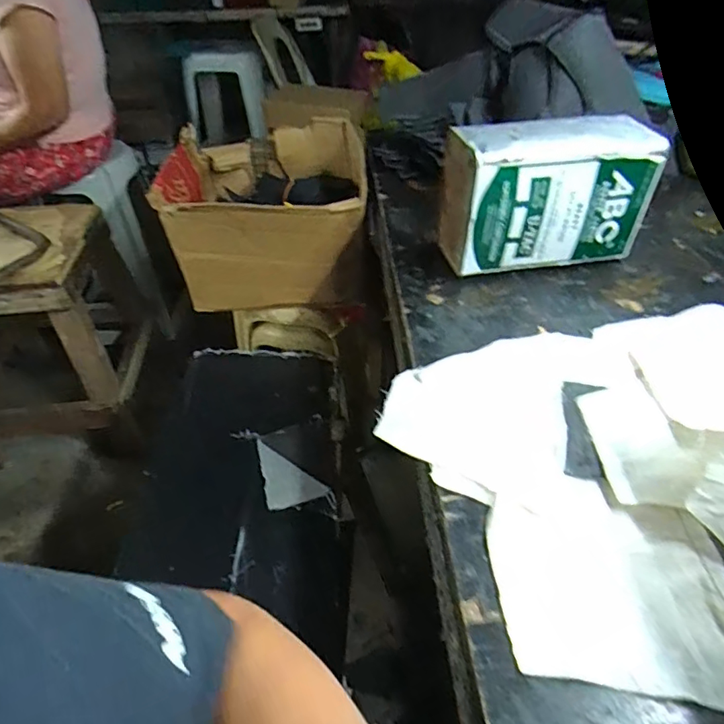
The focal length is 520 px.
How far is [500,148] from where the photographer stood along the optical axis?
56.4 centimetres

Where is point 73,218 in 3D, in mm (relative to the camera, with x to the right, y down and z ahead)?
(-735, -365, 1325)

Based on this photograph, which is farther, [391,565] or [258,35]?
[258,35]

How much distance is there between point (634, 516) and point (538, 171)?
1.199 feet

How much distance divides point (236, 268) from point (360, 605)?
0.74 m

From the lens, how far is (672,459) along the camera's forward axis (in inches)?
16.99

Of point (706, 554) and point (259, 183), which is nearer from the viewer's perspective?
point (706, 554)

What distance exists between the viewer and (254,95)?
2176 mm

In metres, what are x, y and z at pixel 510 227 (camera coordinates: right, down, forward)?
(0.174, -0.157, 0.607)

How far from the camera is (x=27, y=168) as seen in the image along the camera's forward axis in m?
1.36

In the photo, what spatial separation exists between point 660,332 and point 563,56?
417 millimetres

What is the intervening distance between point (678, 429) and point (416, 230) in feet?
1.43

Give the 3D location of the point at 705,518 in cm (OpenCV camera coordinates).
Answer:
(24.4, 11.1, 36.9)

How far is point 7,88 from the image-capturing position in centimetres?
134.5

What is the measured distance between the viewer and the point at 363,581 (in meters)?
1.13

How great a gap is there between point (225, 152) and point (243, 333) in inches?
16.00

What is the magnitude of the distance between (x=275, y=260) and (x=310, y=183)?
0.30 metres

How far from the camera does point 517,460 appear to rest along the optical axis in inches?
17.82

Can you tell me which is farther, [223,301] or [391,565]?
[391,565]

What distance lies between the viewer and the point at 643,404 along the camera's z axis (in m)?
0.48

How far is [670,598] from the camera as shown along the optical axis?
0.37 meters

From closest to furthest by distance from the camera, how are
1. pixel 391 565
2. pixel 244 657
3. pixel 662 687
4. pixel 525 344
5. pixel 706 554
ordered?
pixel 244 657
pixel 662 687
pixel 706 554
pixel 525 344
pixel 391 565

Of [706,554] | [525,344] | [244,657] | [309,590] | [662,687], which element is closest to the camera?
[244,657]
